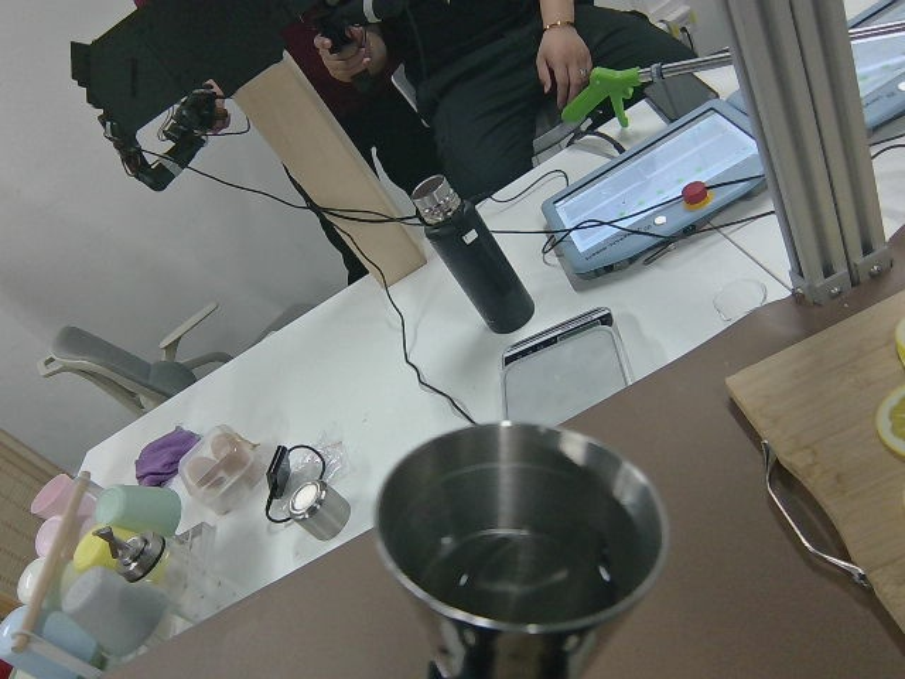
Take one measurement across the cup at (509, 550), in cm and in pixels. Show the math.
True span ≈ 8.5 cm
Endpoints: (381, 550), (666, 550)
Span in the image = 666 - 381 = 285 px
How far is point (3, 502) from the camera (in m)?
1.74
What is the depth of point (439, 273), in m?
1.10
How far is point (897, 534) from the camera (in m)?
0.37
